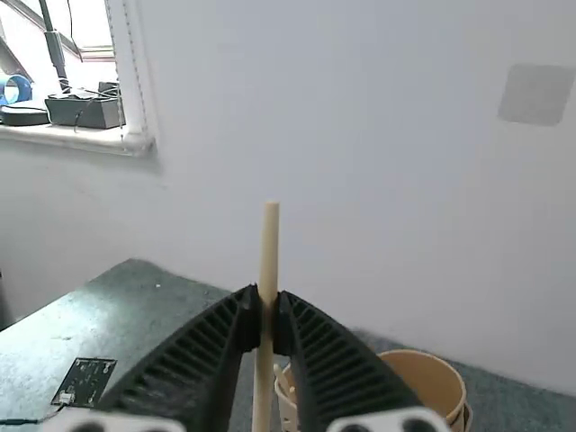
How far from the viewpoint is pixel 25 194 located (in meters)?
0.952

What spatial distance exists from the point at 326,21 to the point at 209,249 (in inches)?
17.18

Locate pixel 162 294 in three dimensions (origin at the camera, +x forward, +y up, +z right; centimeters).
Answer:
(71.5, -14.6, -21.3)

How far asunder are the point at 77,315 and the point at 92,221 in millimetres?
254

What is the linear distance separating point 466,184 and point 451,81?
11.9 centimetres

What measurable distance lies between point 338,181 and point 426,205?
0.392 ft

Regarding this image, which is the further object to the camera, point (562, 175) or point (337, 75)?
point (337, 75)

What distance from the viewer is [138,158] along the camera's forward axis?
73.1 centimetres

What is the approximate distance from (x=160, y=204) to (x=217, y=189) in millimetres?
143

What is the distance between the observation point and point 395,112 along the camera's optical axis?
491 millimetres

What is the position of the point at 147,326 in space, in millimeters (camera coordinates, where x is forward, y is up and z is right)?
(645, -181, -216)

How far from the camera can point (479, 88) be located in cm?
43.8

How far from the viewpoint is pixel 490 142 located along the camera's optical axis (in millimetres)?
453

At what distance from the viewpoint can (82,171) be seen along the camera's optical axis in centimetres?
81.5

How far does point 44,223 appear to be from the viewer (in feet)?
3.165

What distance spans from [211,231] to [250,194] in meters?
0.125

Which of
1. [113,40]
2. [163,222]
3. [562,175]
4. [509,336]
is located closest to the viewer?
[562,175]

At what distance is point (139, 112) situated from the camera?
0.678 meters

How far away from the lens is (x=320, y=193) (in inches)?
23.09

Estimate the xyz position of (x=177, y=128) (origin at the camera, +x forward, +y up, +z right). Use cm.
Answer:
(66.4, 13.5, -17.3)

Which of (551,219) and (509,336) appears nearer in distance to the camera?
(551,219)

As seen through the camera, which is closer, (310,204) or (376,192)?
(376,192)

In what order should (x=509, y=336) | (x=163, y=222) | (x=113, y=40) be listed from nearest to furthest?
(x=509, y=336), (x=113, y=40), (x=163, y=222)
